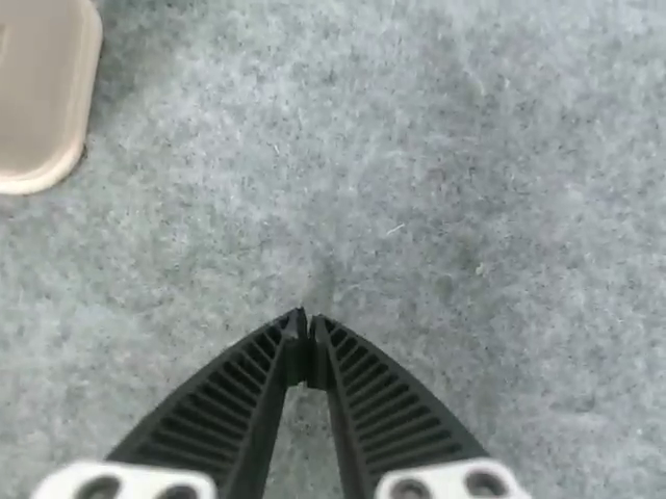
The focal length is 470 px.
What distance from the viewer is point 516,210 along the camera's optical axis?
166 mm

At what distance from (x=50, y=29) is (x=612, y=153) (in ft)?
0.619

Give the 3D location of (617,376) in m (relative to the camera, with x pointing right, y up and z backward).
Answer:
(0.094, -0.044, -0.162)

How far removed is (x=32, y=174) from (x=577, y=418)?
7.48 inches

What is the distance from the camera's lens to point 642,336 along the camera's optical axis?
166 millimetres

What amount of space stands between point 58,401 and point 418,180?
0.132 m

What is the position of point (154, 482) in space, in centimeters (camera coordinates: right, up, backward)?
(-2.8, -3.5, -7.0)

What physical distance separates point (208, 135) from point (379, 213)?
0.062 metres

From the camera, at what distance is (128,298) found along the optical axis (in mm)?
144

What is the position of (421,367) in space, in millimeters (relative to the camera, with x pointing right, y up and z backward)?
(25, -38, -152)

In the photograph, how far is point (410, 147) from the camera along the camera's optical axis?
0.541 ft

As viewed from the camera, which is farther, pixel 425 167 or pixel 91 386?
pixel 425 167

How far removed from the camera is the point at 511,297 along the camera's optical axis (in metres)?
0.161

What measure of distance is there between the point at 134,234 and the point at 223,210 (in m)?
0.028

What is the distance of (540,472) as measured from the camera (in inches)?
5.99

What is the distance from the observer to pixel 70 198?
14.7cm

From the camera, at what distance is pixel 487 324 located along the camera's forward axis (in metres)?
0.158

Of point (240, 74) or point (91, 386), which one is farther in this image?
point (240, 74)

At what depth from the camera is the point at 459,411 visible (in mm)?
152

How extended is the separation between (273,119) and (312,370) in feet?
0.279
